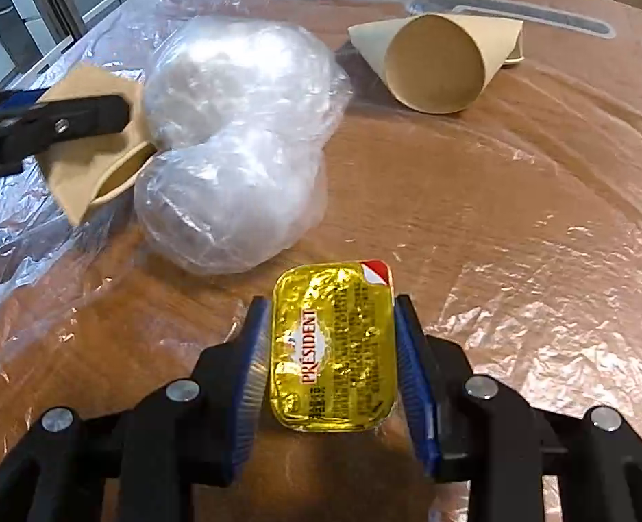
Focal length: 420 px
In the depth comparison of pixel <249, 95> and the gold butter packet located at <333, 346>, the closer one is the gold butter packet located at <333, 346>.
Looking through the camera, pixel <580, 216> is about 6.0 inches away.
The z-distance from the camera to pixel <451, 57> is 6.5 inches.
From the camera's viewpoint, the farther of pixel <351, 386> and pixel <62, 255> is pixel <62, 255>.
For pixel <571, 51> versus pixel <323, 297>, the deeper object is pixel <571, 51>.
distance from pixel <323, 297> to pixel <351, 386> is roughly 1.1 inches
